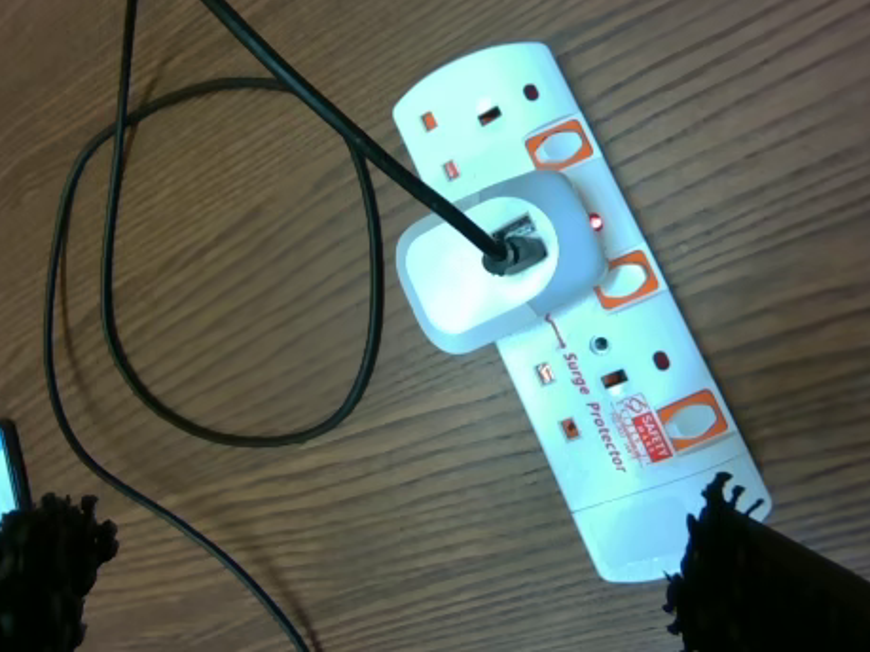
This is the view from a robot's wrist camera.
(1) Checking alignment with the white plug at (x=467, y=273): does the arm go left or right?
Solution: right
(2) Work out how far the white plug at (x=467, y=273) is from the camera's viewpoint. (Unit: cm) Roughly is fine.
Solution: 21 cm
